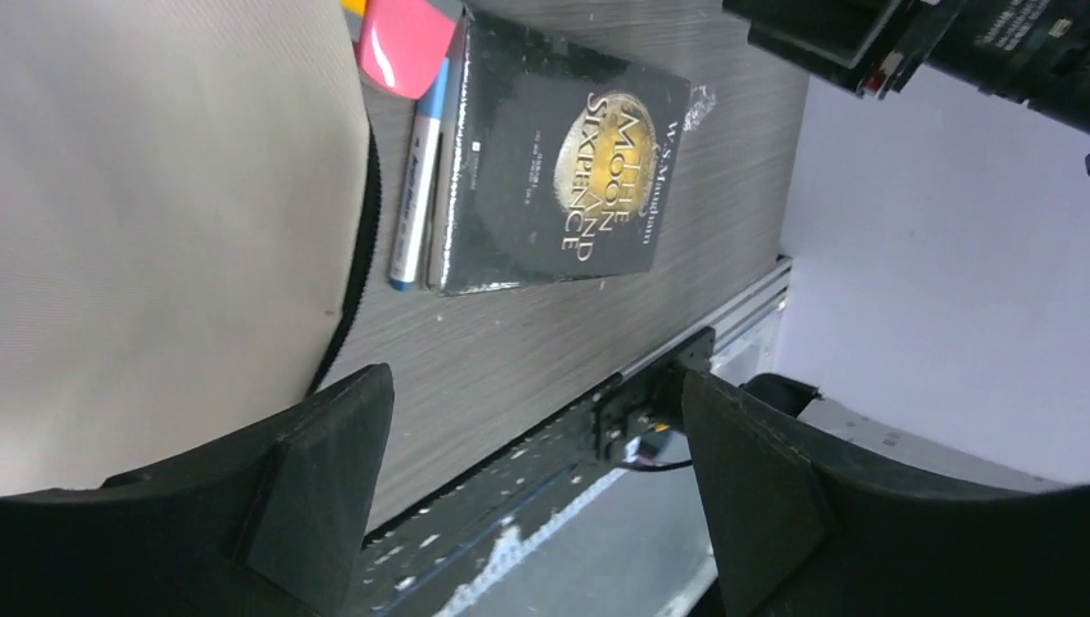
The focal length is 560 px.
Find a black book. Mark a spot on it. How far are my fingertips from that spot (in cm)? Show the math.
Where the fingertips would meet: at (533, 378), depth ≈ 14.9 cm
Black book: at (562, 115), depth ≈ 33.5 cm
Ahead = object depth − fingertip depth = 33.5 − 14.9 = 18.6 cm
Right of the fingertips ≈ 1.4 cm
Down from the fingertips ≈ -13.6 cm
Distance = √(ahead² + right² + down²) = √(18.6² + 1.4² + (-13.6)²) = 23.1 cm
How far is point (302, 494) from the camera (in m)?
0.09
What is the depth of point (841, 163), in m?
0.65
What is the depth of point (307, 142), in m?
0.12
